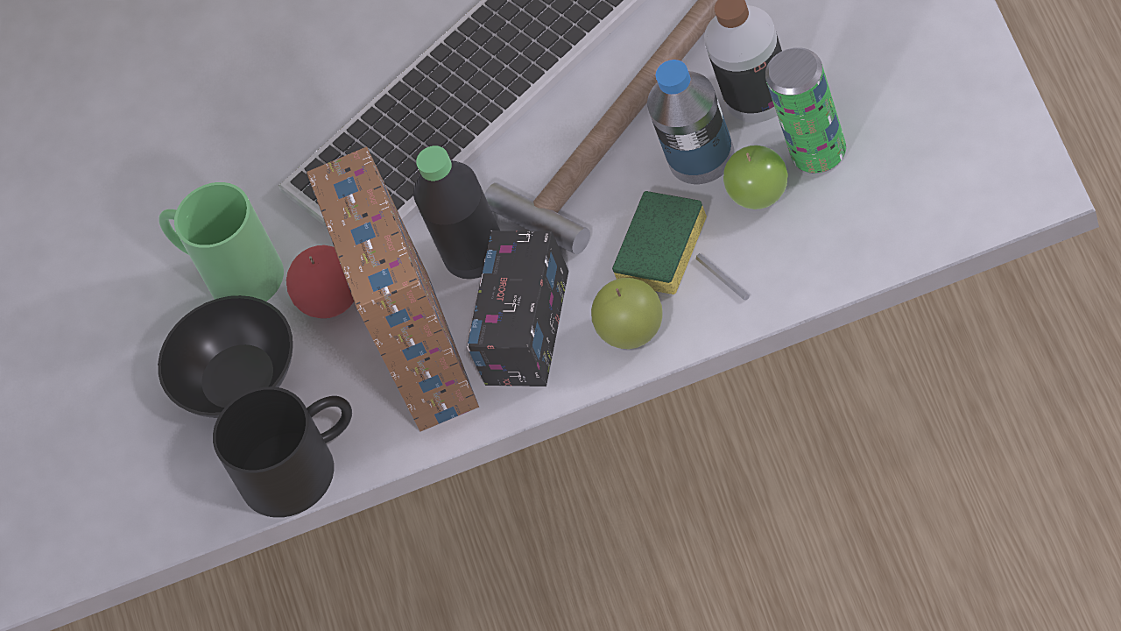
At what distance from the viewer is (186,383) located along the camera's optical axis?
3625mm

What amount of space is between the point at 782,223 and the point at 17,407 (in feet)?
2.466

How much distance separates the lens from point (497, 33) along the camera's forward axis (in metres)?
3.763

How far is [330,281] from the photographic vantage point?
359.7 cm

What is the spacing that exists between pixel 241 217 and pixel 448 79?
0.251 m

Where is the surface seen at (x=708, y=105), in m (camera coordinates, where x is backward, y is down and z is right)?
(-3.554, -0.194, 0.137)

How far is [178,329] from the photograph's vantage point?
11.907 ft

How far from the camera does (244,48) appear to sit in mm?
3852

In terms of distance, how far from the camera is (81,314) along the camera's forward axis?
12.197ft

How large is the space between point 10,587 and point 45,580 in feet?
0.112

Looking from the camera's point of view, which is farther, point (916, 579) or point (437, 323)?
point (916, 579)

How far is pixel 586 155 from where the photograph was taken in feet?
11.967

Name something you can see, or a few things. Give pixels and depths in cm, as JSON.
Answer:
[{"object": "sponge", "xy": [660, 241], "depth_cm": 356.9}, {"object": "can", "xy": [806, 109], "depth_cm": 351.6}]

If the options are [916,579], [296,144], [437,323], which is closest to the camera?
[437,323]

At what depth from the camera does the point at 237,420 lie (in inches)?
139.18

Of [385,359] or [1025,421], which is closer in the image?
[385,359]

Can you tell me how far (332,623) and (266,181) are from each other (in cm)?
78.4

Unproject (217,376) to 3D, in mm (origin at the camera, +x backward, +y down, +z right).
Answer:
(-3634, 57, -324)
